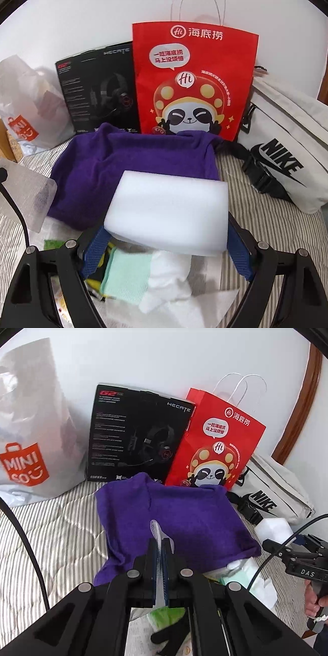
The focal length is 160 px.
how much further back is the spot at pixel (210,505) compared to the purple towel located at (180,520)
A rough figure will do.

8 cm

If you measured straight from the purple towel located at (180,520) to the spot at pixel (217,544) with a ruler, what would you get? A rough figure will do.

11 cm

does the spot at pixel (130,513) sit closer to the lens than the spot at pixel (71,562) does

no

